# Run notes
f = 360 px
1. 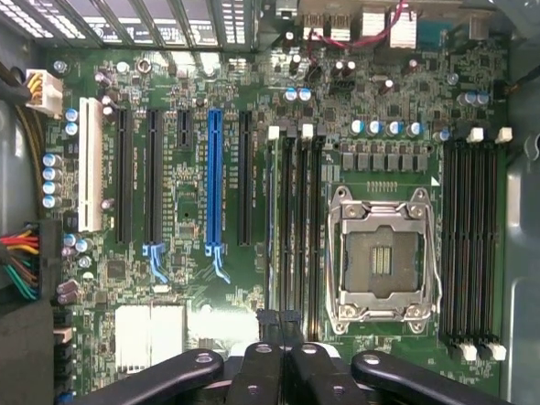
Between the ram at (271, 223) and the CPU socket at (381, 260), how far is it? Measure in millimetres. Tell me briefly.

Roughly 81 millimeters.

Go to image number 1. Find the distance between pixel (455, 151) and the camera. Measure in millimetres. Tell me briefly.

Somewhere near 252 millimeters.

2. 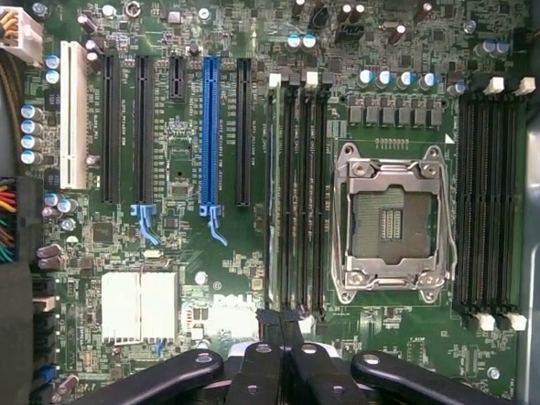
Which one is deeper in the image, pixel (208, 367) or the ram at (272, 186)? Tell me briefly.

My answer is the ram at (272, 186).

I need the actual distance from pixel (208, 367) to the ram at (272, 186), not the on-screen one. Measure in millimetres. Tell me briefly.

About 146 millimeters apart.

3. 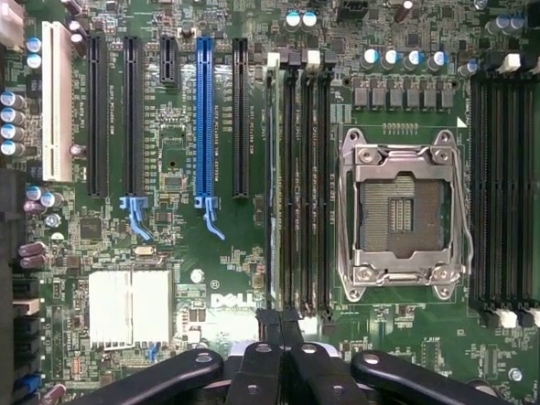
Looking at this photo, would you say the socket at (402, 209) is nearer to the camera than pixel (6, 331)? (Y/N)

N

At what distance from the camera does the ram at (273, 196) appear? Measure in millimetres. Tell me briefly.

205 millimeters, roughly.

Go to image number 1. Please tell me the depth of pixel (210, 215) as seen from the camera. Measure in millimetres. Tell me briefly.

Depth: 241 millimeters.

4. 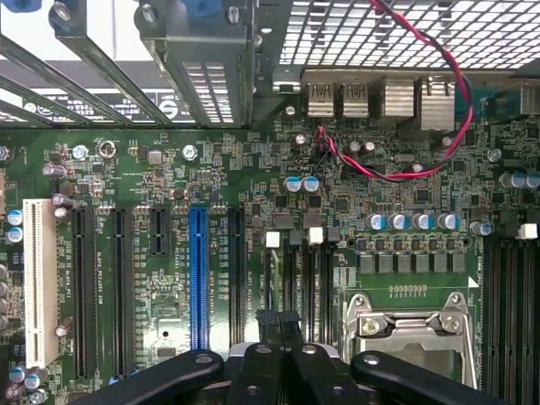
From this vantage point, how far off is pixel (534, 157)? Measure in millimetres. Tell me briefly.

209 millimeters.

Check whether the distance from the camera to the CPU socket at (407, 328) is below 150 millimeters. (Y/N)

N

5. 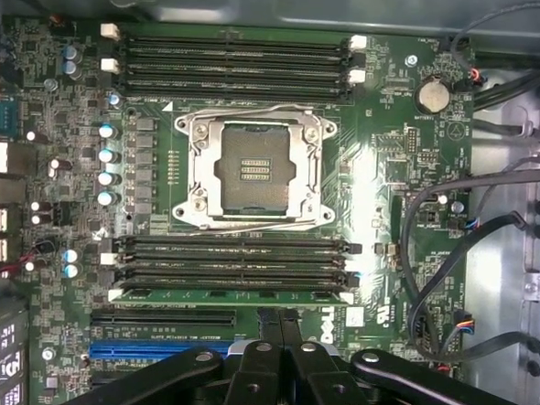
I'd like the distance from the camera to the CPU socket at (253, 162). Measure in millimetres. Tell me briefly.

About 229 millimeters.

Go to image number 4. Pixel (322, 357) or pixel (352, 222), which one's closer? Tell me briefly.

It looks like pixel (322, 357) is nearer.

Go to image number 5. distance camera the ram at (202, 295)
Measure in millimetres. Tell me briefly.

Roughly 213 millimeters from the viewpoint.

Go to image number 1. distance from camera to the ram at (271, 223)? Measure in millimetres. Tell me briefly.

Roughly 248 millimeters from the viewpoint.

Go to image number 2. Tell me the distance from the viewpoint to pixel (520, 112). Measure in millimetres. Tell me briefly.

Approximately 240 millimeters.

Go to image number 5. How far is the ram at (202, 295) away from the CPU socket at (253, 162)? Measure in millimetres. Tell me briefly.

I get 88 millimeters.

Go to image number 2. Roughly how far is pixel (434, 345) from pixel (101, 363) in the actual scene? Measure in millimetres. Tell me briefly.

217 millimeters or so.

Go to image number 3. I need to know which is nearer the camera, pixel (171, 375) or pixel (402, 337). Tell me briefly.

Pixel (171, 375), I think.

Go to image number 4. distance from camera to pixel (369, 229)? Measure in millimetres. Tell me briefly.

The camera is 201 millimeters from pixel (369, 229).

